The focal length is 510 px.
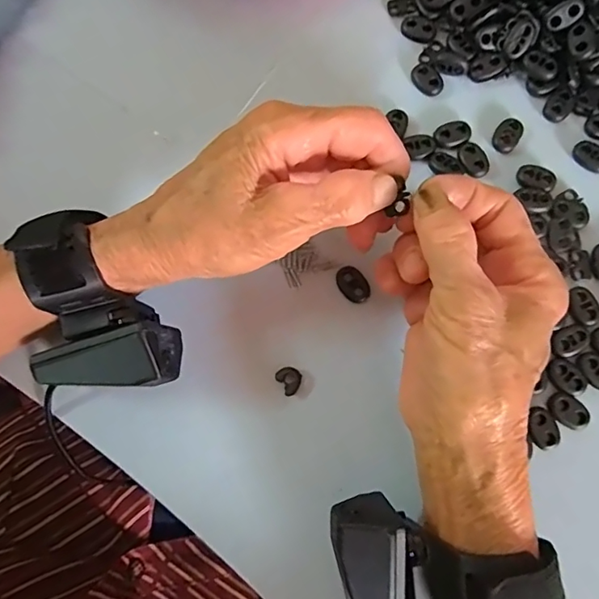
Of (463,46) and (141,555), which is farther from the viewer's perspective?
(141,555)

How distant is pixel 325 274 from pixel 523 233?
10.9 centimetres

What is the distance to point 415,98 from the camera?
304mm

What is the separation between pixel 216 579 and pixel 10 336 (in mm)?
238

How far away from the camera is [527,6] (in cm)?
29.2

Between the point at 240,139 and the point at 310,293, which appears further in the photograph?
the point at 310,293

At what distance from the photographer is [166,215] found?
0.211 metres

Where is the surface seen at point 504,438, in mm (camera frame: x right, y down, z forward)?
(80, 54, 197)

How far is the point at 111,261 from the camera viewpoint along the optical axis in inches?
8.84

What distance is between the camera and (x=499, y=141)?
29.4cm

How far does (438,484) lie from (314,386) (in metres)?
0.087

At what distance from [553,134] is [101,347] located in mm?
276

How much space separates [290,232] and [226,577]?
0.298 metres

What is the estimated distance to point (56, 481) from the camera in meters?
0.403

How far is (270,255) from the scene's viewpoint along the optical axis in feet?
0.699

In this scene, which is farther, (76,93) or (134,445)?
(76,93)

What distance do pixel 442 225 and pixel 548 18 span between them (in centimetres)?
17.6

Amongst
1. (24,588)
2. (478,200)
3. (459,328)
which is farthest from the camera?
(24,588)

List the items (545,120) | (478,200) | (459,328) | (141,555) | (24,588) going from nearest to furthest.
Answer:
1. (459,328)
2. (478,200)
3. (545,120)
4. (24,588)
5. (141,555)

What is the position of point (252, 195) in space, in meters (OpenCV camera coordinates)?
(-0.018, -0.042, 0.205)

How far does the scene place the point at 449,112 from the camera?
0.983 ft

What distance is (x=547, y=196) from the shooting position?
0.919ft

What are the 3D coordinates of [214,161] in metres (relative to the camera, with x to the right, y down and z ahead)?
(-0.034, -0.056, 0.207)
